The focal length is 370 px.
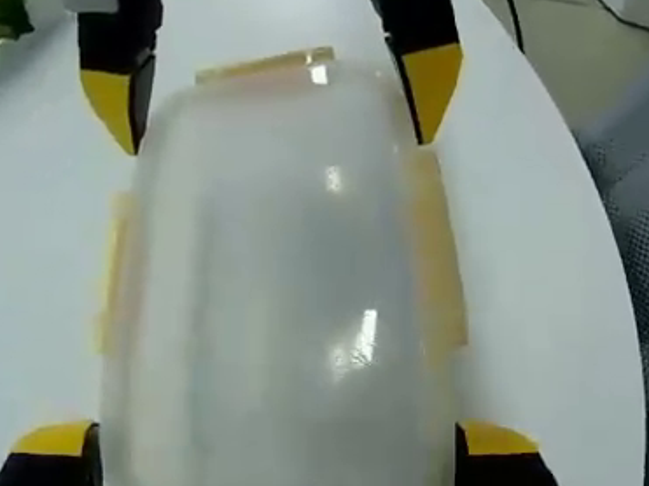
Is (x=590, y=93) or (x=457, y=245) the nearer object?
(x=457, y=245)

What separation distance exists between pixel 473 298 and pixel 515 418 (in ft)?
0.207

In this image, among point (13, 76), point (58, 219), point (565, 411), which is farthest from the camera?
point (13, 76)

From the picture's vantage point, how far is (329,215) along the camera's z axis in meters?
0.154

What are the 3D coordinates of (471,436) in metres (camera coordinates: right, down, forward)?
(0.044, 0.055, 0.091)

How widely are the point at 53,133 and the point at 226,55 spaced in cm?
18.7

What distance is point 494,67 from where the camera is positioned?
22.5 cm

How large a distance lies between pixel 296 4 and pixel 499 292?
0.946 ft

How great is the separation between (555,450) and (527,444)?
8.5 centimetres

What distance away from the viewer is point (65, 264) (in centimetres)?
21.1

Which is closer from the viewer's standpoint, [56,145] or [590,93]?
[56,145]

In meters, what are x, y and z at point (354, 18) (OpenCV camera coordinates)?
(0.028, -0.185, 0.265)

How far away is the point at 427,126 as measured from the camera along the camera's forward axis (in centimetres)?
13.0

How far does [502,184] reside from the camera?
0.621ft

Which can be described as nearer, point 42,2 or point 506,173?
point 506,173

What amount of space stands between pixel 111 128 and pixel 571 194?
237mm

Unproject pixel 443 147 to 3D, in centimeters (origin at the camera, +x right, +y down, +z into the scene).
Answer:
(7.0, -5.5, 20.3)

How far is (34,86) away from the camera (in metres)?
0.333

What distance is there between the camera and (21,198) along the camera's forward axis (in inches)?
9.86

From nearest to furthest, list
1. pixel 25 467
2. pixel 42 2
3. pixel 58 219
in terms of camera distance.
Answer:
pixel 25 467
pixel 58 219
pixel 42 2

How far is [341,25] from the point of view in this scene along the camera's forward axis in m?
0.262

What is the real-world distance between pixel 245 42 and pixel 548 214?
25.7 cm

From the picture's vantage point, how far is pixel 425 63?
0.109 meters
